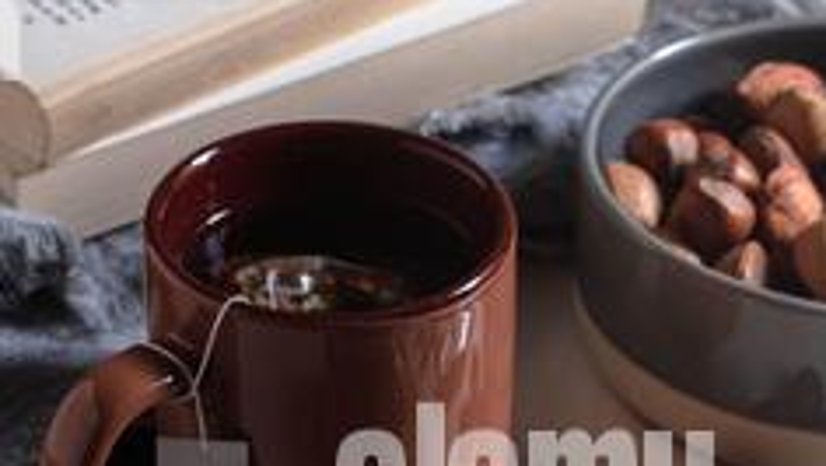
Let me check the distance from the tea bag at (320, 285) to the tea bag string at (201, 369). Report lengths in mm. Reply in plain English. The tea bag at (320, 285) and the tea bag string at (201, 369) are 42 mm apart.
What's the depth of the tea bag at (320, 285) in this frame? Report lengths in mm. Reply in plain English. The tea bag at (320, 285) lies at roughly 856 mm from the camera.
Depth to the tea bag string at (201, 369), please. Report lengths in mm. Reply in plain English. The depth at the tea bag string at (201, 369) is 829 mm.
